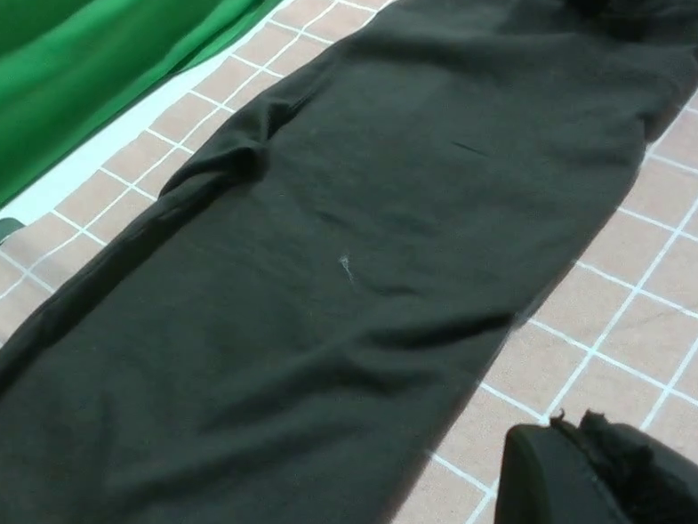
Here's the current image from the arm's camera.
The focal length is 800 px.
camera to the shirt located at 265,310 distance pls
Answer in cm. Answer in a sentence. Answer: I'd say 47.7 centimeters.
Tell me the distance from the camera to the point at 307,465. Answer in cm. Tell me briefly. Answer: 41.1 centimeters from the camera.
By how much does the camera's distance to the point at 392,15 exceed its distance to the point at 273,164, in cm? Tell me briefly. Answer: Roughly 8.8 centimeters.
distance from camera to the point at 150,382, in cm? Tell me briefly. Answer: Maybe 45.1 centimeters.
